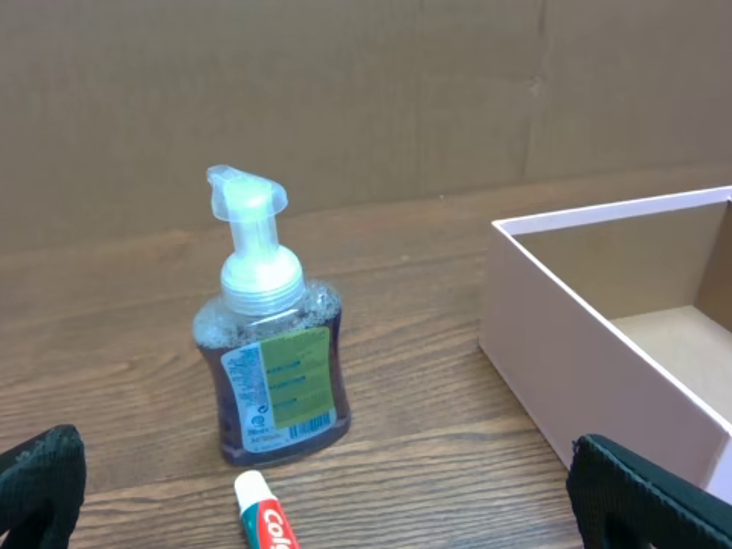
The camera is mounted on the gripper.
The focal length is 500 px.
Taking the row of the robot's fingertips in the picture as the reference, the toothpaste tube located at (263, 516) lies below it.
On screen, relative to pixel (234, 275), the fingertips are lower.
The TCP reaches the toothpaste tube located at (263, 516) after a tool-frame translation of 33 mm left, 143 mm down and 97 mm forward.
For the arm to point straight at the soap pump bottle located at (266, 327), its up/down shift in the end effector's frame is 62 mm down.
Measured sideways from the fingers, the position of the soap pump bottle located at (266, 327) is 33 mm left.
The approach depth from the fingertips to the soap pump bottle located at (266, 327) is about 144 mm.
